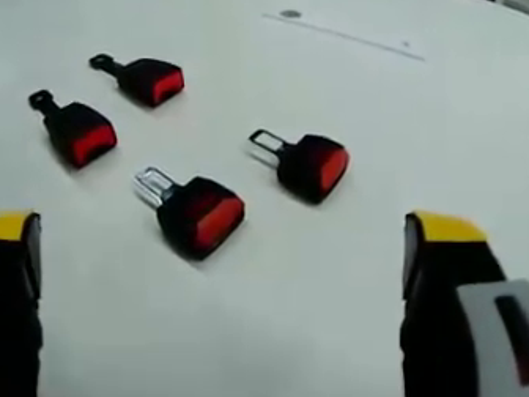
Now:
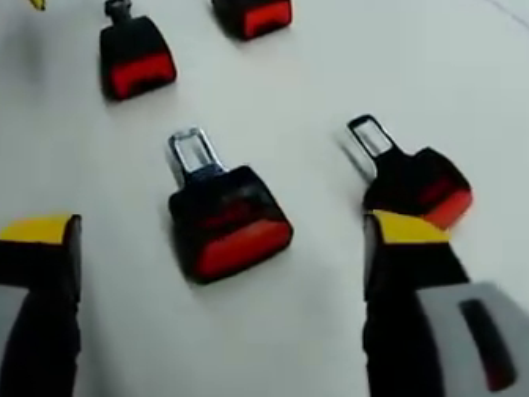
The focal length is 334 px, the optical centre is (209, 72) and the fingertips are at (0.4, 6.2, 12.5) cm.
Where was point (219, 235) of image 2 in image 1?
[202, 218]
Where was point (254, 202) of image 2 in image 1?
[215, 192]
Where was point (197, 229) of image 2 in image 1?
[185, 221]
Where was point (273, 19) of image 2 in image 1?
[173, 86]
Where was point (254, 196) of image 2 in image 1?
[213, 189]
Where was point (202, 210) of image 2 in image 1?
[184, 208]
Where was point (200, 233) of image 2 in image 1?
[188, 223]
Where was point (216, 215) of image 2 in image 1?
[194, 207]
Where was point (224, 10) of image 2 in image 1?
[131, 87]
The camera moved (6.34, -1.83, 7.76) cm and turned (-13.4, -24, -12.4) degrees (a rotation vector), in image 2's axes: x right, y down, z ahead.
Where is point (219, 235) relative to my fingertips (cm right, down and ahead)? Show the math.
Same point in image 1: (202, 218)
Lens distortion: noticeable, but triangulation still works here
Corrected for the turn = (202, 218) rotated by (13.4, 24, 12.4) degrees = (320, 148)
Parallax in x = 320 - 219 = 101 px
Pixels from centre = 320 - 209 = 111 px
Depth = (focal length × move right - pixels from centre × move ahead) / parallax = (334 × 6.34 - 111 × 7.76) / 101 = (2117.56 - 861.36) / 101 = 1256.2 / 101 = 12.4 cm
Right of the camera ≈ 0.4 cm
Down from the camera ≈ 6.6 cm
From the fingertips = (right, down, depth) - fingertips = (0.4, 6.6, 12.4) - (0.4, 6.2, 12.5) = (0.0, 0.4, -0.1) cm
Between the fingers? yes
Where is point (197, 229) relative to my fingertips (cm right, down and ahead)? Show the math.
Same point in image 1: (185, 221)
Lens distortion: noticeable, but triangulation still works here
Corrected for the turn = (185, 221) rotated by (13.4, 24, 12.4) degrees = (303, 145)
Parallax in x = 303 - 197 = 106 px
Pixels from centre = 303 - 209 = 94 px
Depth = (focal length × move right - pixels from centre × move ahead) / parallax = (334 × 6.34 - 94 × 7.76) / 106 = (2117.56 - 729.44) / 106 = 1388.12 / 106 = 13.1 cm
Right of the camera ≈ -0.5 cm
Down from the camera ≈ 6.7 cm
From the fingertips = (right, down, depth) - fingertips = (-0.5, 6.7, 13.1) - (0.4, 6.2, 12.5) = (-0.9, 0.5, 0.6) cm
Between the fingers? maybe
